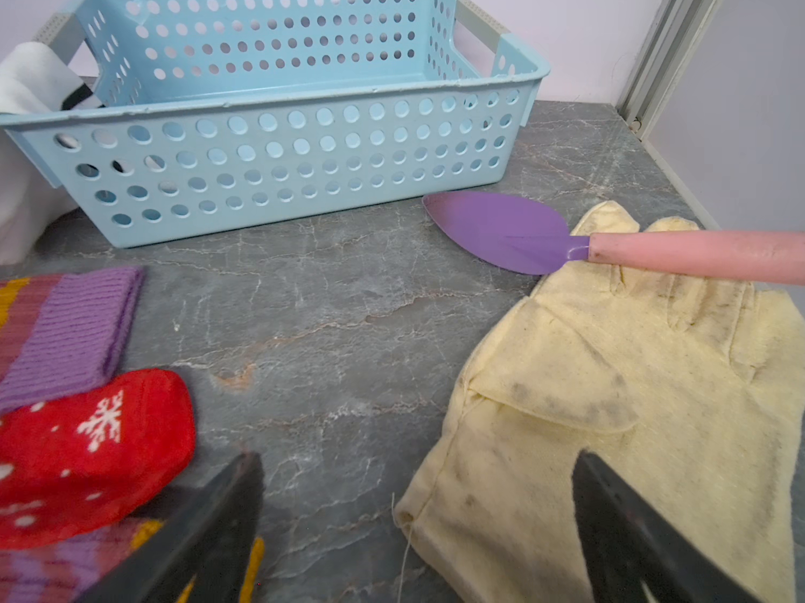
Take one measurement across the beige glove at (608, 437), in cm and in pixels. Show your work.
Actual span ≈ 15.4 cm
Edge pixels: (442, 427), (799, 449)
Span in pixels = √((799 - 442)² + (449 - 427)²) = 358 px
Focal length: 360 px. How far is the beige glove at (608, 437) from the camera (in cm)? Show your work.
Depth = focal length · actual span / span in pixels = 360 · 15.4 / 358 = 15.5 cm
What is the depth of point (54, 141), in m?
0.164
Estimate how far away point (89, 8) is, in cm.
25.8
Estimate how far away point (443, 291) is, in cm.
21.7
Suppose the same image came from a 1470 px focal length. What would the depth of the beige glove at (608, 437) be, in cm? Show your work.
Depth = focal length · actual span / span in pixels = 1470 · 15.4 / 358 = 63.2 cm
